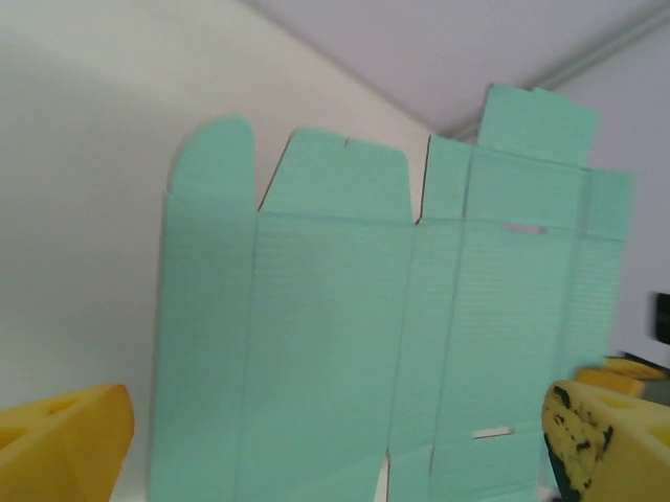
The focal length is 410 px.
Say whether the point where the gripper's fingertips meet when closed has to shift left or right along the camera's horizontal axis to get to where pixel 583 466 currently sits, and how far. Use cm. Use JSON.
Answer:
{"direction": "right", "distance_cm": 4.7}

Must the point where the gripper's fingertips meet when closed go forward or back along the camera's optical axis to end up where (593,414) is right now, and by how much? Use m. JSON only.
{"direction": "back", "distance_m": 0.017}

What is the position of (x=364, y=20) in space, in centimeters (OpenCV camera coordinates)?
(4.8, -33.4, 59.1)

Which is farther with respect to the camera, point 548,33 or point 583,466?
point 548,33

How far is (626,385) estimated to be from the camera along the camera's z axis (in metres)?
0.31

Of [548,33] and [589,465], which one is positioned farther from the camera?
[548,33]

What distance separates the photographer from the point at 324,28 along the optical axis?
0.60 m

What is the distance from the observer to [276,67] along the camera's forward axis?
0.51 meters

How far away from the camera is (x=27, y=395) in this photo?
0.21 meters

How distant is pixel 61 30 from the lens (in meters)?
0.31

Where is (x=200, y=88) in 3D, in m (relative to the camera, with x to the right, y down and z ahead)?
(-0.127, -0.157, 0.395)

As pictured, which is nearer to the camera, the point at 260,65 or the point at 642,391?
the point at 642,391

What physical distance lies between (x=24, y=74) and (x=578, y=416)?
1.162 ft

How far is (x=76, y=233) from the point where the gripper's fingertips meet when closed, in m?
0.24

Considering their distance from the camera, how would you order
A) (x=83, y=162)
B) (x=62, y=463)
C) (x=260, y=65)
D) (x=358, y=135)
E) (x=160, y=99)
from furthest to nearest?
1. (x=358, y=135)
2. (x=260, y=65)
3. (x=160, y=99)
4. (x=83, y=162)
5. (x=62, y=463)

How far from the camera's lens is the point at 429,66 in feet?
2.26

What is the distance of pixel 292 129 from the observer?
484 mm

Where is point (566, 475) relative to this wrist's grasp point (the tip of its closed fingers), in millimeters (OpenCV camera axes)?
(47, 12, -9)

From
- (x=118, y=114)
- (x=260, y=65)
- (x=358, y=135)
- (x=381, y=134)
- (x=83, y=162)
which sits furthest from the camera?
(x=381, y=134)

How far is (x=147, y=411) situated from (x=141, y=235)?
0.12 m

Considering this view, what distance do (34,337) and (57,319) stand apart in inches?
0.58

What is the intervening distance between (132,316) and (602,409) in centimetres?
26.5

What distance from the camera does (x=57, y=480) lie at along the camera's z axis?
71 millimetres

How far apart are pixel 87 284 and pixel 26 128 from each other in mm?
110

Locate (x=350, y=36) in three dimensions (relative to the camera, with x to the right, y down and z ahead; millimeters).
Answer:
(28, -323, 613)

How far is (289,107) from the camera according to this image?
49.6 cm
